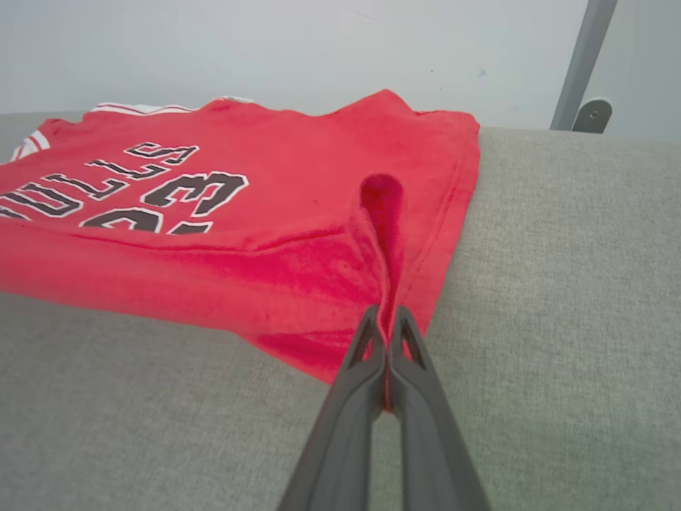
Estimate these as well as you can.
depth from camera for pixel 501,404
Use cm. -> 16.1
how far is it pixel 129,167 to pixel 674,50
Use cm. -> 64.1
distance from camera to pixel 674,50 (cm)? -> 39.0
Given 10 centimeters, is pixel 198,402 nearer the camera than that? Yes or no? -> no
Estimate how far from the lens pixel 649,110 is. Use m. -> 0.458
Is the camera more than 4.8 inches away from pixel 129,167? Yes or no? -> yes
